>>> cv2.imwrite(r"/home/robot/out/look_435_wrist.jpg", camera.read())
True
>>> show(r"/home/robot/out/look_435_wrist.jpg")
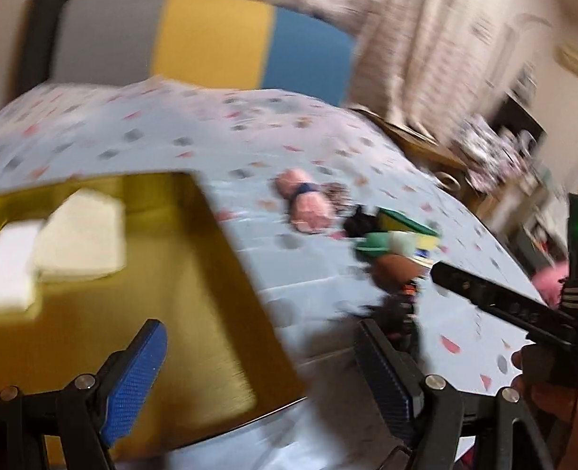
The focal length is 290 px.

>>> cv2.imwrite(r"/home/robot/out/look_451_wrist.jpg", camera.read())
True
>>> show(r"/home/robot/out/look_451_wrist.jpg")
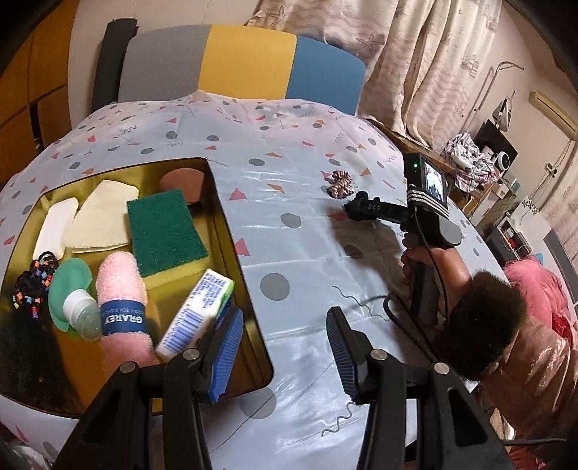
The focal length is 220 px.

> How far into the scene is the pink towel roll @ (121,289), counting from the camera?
13.6 centimeters
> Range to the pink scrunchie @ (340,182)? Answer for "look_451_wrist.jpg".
38.2 centimeters
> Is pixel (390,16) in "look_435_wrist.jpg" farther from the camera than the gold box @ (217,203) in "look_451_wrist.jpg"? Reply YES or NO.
YES
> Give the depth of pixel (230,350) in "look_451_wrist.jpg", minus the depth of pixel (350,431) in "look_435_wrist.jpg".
-10.6 centimeters
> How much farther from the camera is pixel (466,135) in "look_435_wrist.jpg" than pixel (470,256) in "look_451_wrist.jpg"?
114.1 centimeters
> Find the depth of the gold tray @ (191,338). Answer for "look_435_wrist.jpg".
22.4 centimeters
